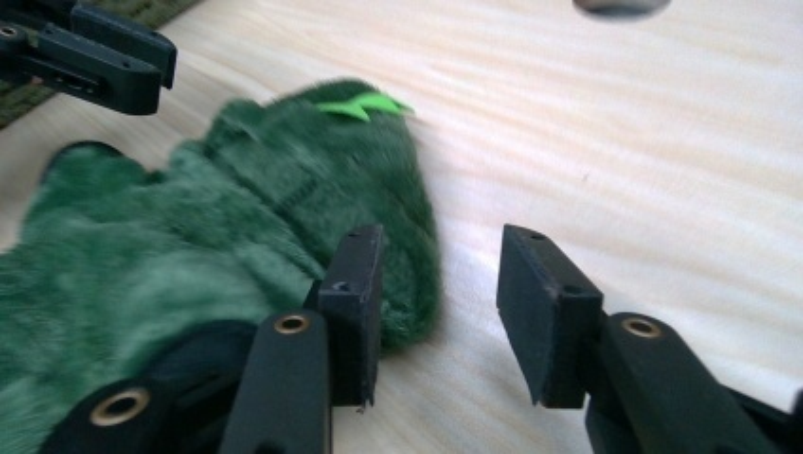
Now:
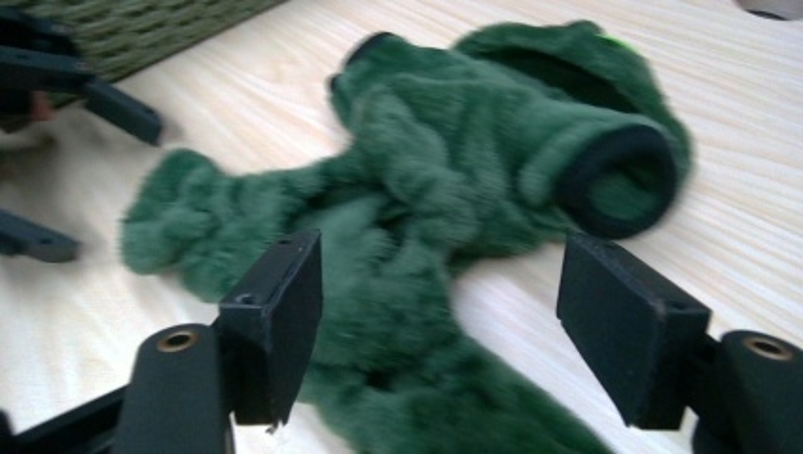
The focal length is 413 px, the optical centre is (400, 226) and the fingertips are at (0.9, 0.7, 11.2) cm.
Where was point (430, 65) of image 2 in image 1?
[106, 189]
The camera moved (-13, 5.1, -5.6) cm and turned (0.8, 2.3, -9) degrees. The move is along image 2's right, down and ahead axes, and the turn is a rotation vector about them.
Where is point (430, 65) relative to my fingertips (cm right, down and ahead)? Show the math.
Same point in image 1: (106, 189)
Lens distortion: small
Without the rotation = (106, 189) rotated by (-0.8, -2.3, 9) degrees = (90, 146)
Parallax in x = 90 - 430 = -340 px
Pixels from centre = 90 - 400 = -310 px
Depth = (focal length * move right - pixels from centre * move ahead) / parallax = (413 * (-13) - (-310) * (-5.6)) / (-340) = (-5369 - 1736) / (-340) = -7105 / (-340) = 20.9 cm
Right of the camera = (x - centre x) * depth / focal length = (430 - 400) * 20.9 / 413 = 1.5 cm
Down from the camera = (y - centre y) * depth / focal length = (65 - 226) * 20.9 / 413 = -8.1 cm
From the fingertips = (right, down, depth) - fingertips = (1.5, -8.1, 20.9) - (0.9, 0.7, 11.2) = (0.6, -8.8, 9.7) cm
Would closing now pinch that exact spot? no
